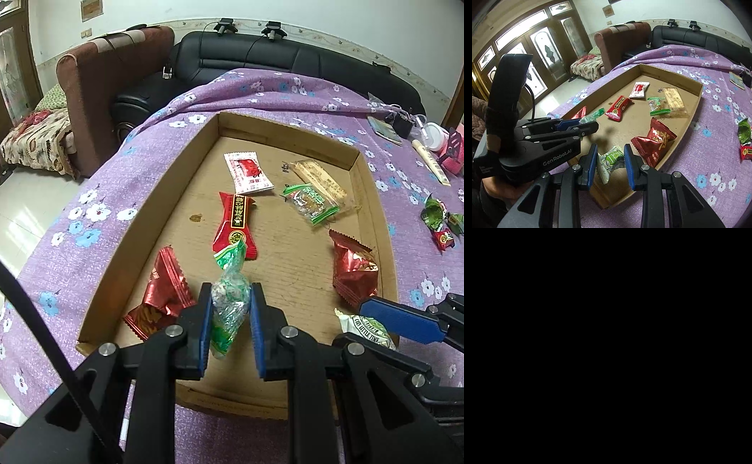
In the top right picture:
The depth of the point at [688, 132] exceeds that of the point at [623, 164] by 4.2 cm.
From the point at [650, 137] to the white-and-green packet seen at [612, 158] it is 7.0 cm.
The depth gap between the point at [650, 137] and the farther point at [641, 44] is 113.5 cm.
